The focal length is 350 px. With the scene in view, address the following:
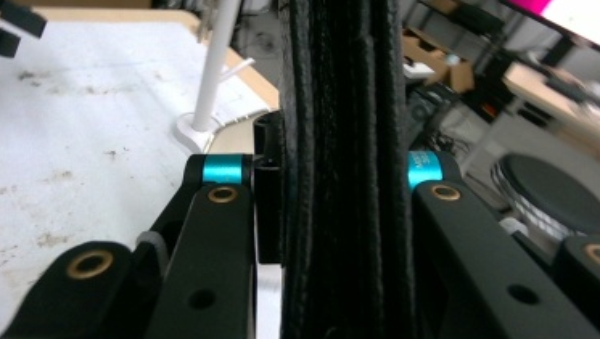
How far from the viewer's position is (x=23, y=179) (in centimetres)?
31.1

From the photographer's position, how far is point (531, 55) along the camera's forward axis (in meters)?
1.343

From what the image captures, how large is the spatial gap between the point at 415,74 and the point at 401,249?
175.2 cm

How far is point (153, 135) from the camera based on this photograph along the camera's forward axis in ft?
1.348

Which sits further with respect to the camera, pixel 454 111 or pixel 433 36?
pixel 433 36

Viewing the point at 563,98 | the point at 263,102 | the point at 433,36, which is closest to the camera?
the point at 263,102

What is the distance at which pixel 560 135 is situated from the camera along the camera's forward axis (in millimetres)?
1499

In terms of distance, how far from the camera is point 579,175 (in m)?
1.510

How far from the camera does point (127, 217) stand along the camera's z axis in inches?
12.63

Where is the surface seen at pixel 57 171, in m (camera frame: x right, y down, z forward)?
(-0.236, 0.002, 0.329)

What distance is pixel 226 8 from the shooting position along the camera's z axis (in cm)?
32.0

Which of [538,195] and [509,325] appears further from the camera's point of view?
[538,195]

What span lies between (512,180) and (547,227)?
0.133m

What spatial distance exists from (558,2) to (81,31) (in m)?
1.515

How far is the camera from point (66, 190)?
319mm

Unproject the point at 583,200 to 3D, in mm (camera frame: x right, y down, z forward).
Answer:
(748, 80, 952)

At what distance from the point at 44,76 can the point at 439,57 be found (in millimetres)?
2324

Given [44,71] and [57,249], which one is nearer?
[57,249]

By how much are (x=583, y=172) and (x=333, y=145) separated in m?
1.856

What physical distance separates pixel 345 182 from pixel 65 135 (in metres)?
0.399

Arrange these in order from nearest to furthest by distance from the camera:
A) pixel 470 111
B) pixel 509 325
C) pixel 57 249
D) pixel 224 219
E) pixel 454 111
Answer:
pixel 509 325 < pixel 224 219 < pixel 57 249 < pixel 454 111 < pixel 470 111

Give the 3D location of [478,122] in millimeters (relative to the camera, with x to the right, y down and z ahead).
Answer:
(1237, -326, 2461)

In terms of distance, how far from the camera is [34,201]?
0.982ft
